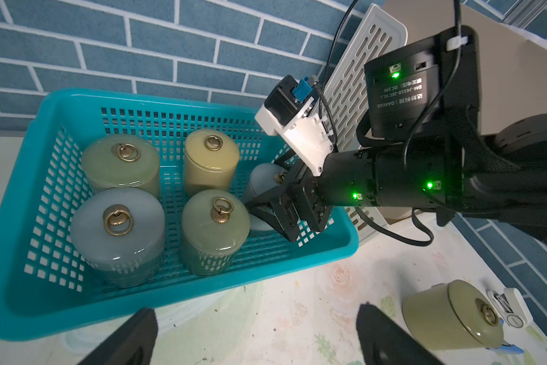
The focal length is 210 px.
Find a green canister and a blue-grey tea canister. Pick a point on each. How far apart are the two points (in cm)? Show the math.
Green canister: at (215, 228), depth ≈ 23.3 cm
Blue-grey tea canister: at (261, 180), depth ≈ 29.0 cm
Difference in the image plane ≈ 7.3 cm
Depth difference = 29.0 - 23.3 = 5.7 cm
Total distance = √(difference in the image plane² + depth difference²) = √(7.3² + 5.7²) = 9.3 cm
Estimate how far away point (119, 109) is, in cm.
28.9
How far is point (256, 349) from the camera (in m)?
0.264
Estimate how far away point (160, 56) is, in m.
0.327
